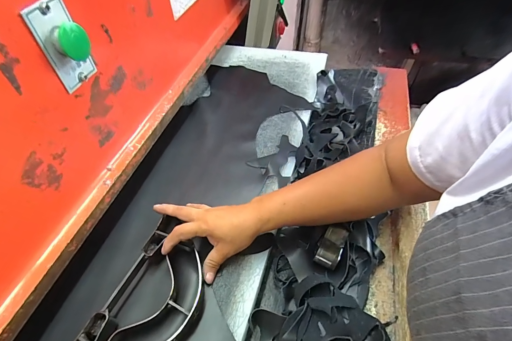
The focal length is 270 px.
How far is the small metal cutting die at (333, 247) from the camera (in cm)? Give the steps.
Opposite edges: (341, 225), (324, 267)
Real span ≈ 7.0 cm
Apparent span = sqrt((341 - 324)^2 + (267 - 225)^2) = 45 px
Depth = focal length * real span / apparent span = 270 * 7.0 / 45 = 42.0 cm
